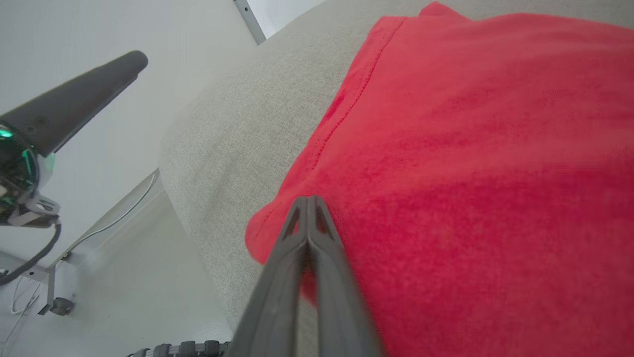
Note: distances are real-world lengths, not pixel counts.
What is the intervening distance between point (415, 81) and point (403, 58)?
0.023 metres

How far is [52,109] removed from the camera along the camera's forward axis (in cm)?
12.3

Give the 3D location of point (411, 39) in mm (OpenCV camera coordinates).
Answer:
(56, -94, 143)

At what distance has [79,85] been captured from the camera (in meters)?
0.132

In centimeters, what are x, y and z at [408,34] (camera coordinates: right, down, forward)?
(5.6, -10.0, 14.7)

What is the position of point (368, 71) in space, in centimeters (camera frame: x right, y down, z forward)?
(3.1, -7.7, 14.7)

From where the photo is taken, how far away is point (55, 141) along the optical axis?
12.5cm

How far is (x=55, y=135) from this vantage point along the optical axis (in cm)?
12.4

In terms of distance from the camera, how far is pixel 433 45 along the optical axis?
0.132 m

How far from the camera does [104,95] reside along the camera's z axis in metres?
0.140

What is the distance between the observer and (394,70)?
0.447ft

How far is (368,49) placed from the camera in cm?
15.9

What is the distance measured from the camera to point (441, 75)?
12.0 cm

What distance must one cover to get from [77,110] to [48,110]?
0.041 feet
